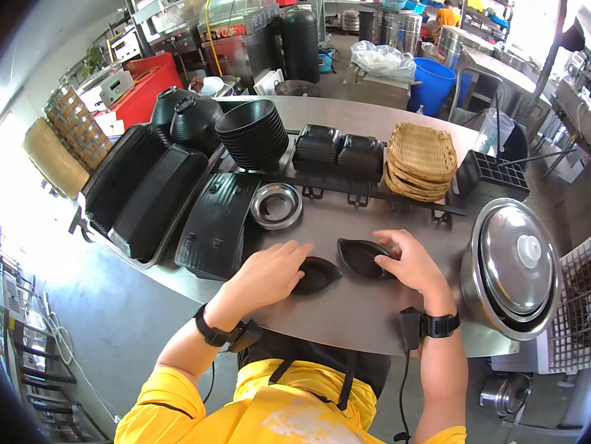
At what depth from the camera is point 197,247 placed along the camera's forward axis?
38.2 cm

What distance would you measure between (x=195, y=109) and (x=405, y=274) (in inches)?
23.62

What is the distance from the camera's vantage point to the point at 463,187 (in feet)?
1.36

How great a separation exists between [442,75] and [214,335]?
2.39 meters

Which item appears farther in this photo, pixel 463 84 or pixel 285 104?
pixel 463 84

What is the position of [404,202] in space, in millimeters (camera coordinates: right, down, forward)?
(234, -42, 448)

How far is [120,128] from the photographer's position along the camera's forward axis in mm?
1358

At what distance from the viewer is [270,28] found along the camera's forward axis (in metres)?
1.61

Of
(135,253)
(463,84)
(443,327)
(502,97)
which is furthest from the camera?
(463,84)

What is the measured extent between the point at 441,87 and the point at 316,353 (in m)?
2.25

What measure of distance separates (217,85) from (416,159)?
5.719 ft

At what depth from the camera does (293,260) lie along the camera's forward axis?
1.096 feet

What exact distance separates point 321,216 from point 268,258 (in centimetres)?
18.5

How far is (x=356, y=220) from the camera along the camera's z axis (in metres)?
0.47

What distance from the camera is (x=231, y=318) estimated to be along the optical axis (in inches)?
11.48

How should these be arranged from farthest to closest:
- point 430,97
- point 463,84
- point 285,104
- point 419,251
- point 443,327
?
point 430,97 > point 463,84 > point 285,104 > point 419,251 > point 443,327

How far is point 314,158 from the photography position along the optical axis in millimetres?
486

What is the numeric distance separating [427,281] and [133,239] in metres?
0.55

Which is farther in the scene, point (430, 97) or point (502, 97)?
point (430, 97)

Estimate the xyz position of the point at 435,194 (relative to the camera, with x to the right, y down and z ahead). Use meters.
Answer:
(0.274, -0.053, 0.384)

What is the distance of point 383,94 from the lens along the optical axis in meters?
1.54

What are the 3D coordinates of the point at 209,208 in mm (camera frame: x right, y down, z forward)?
(-165, -25, 411)

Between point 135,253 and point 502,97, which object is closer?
point 135,253
